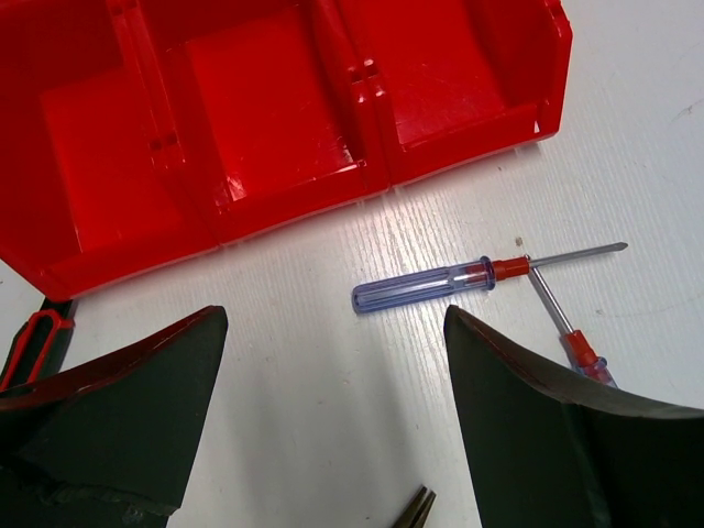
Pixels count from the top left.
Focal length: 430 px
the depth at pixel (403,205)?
About 31.4 cm.
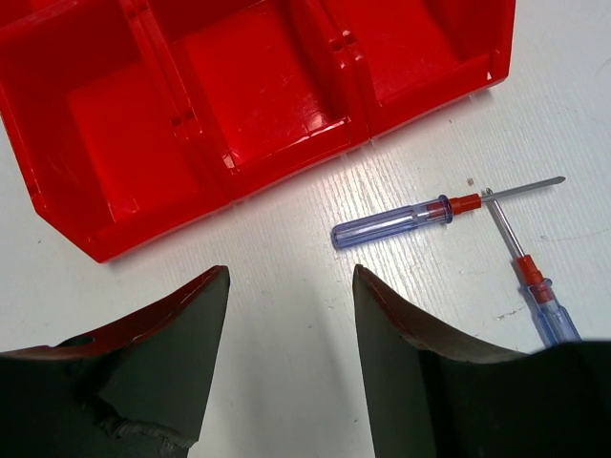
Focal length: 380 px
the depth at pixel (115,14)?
About 28.7 cm.
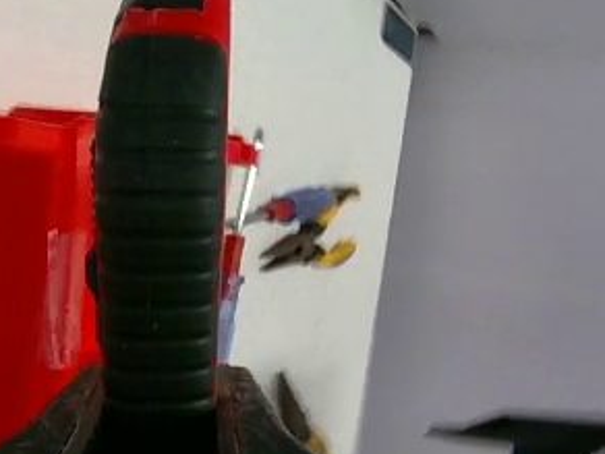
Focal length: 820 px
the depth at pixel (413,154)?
About 93.3 cm.
